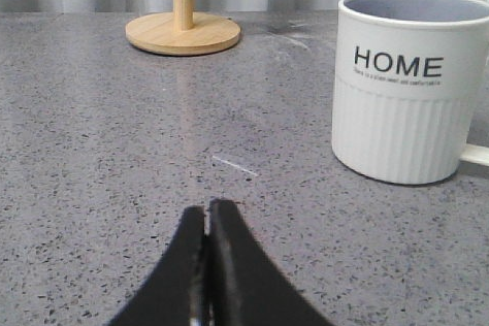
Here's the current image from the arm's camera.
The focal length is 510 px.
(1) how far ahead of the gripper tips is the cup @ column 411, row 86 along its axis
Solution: 158 mm
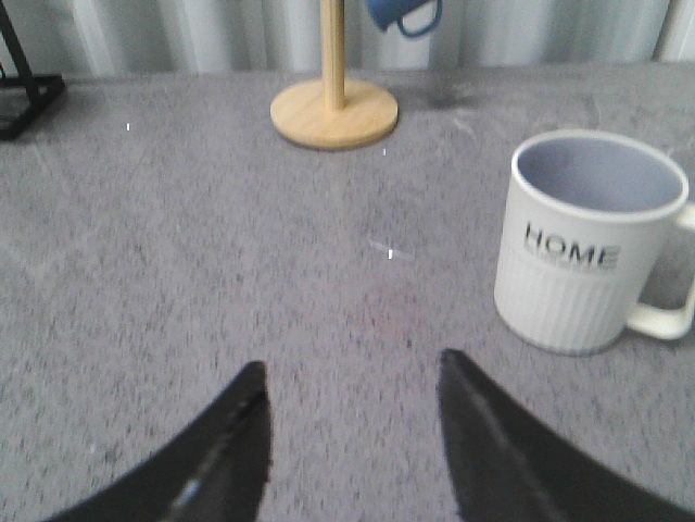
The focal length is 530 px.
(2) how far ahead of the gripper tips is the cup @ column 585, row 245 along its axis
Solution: 144 mm
